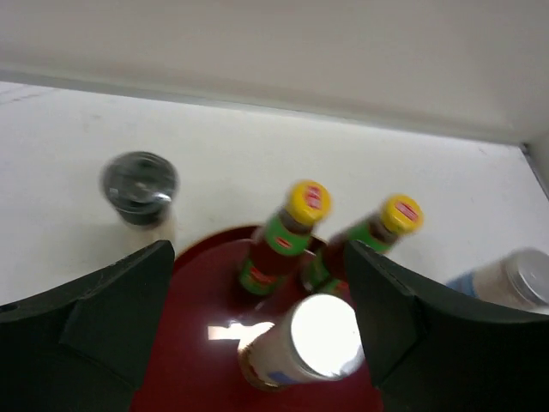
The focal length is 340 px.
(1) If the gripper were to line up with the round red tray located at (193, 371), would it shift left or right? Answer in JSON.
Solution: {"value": "left"}
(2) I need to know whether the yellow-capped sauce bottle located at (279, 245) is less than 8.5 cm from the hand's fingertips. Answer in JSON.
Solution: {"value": false}
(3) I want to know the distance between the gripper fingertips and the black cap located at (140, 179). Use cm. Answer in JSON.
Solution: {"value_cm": 18}
